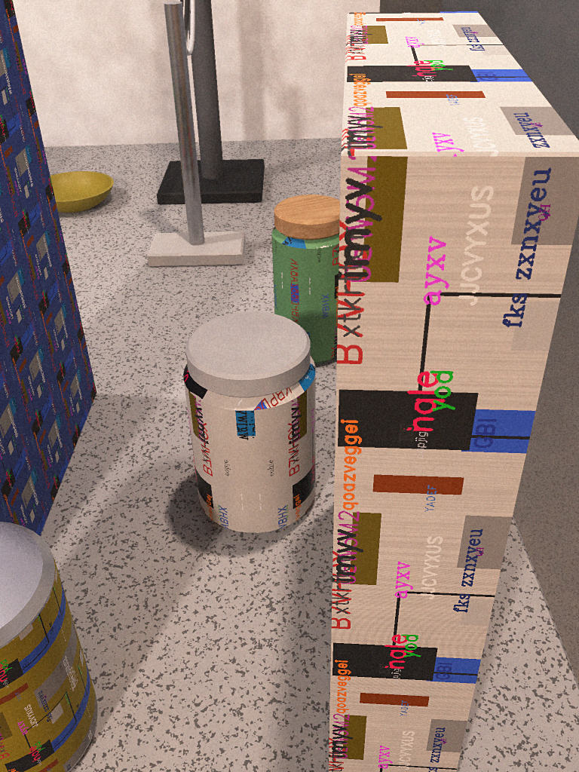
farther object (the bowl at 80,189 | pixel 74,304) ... The bowl at 80,189
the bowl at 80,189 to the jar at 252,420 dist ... 64.0 centimetres
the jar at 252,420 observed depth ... 40.1 centimetres
